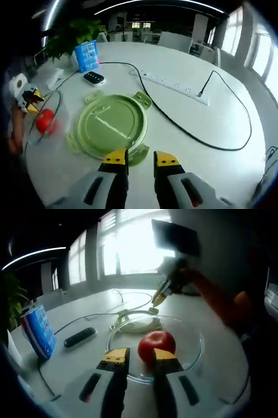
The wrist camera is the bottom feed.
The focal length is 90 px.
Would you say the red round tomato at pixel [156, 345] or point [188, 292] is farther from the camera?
point [188, 292]
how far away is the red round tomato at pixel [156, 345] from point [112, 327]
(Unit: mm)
199 mm
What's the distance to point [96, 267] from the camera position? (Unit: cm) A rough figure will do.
193 cm
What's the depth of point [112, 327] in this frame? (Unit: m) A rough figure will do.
0.30 m
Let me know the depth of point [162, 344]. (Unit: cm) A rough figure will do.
14 cm
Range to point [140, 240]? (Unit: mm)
1286 mm
